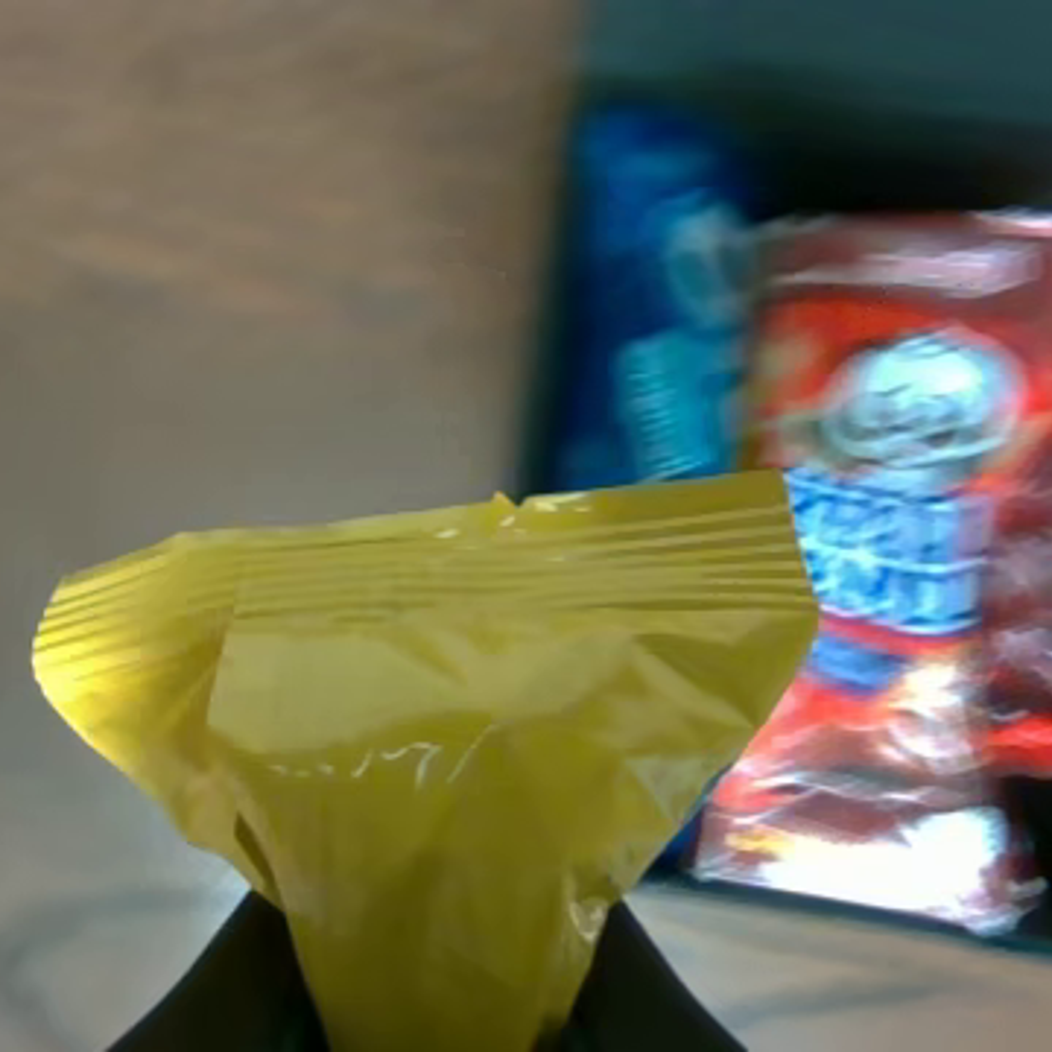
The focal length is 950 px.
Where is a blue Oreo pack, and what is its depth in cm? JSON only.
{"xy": [658, 235], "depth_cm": 21.4}
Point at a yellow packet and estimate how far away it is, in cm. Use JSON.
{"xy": [425, 702], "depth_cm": 7.1}
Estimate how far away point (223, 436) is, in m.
0.296
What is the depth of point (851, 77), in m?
0.204
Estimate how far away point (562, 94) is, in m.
0.289
